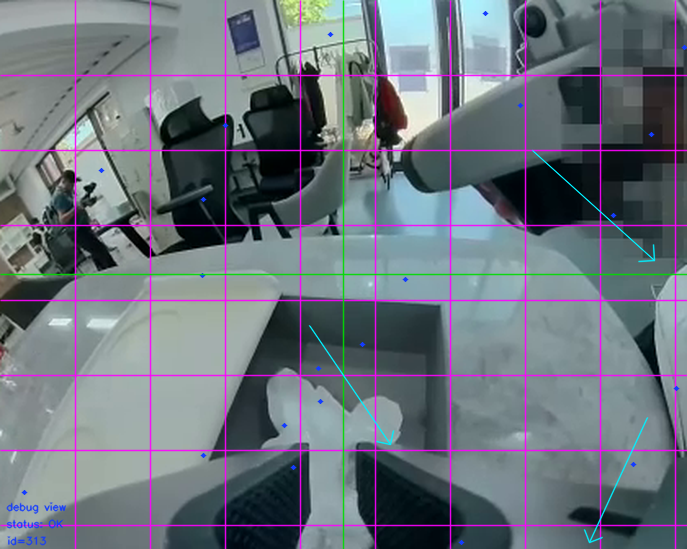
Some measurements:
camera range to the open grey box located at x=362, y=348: 0.20 m.
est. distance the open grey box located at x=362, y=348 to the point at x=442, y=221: 2.12 m.
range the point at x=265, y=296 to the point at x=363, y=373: 0.09 m.
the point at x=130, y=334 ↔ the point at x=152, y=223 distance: 3.81 m.
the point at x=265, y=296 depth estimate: 0.16 m.
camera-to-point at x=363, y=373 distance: 0.18 m.
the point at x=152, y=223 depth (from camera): 2.95 m.
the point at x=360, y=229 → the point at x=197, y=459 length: 2.05 m.
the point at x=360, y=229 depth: 2.07 m.
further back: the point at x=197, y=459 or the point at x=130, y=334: The point at x=130, y=334.
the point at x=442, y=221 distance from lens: 2.08 m.
